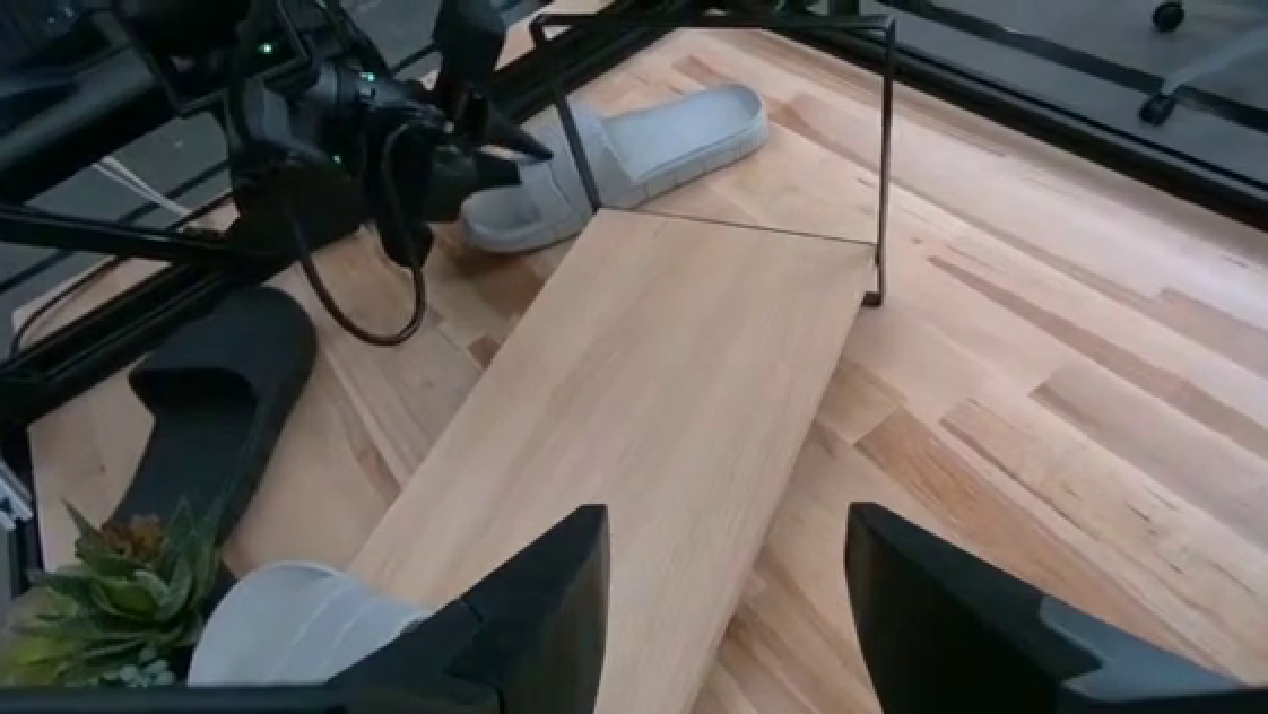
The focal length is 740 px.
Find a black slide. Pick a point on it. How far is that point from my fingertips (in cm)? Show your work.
Where the fingertips would meet: at (737, 534), depth ≈ 10.9 cm
Black slide: at (218, 382), depth ≈ 49.5 cm
Ahead = object depth − fingertip depth = 49.5 − 10.9 = 38.6 cm
Right of the fingertips ≈ -31.5 cm
Down from the fingertips ≈ -3.7 cm
Total distance = √(ahead² + right² + down²) = √(38.6² + (-31.5)² + (-3.7)²) = 50.0 cm
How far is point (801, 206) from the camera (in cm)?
53.9
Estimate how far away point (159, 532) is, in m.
0.370
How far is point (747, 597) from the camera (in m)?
0.374
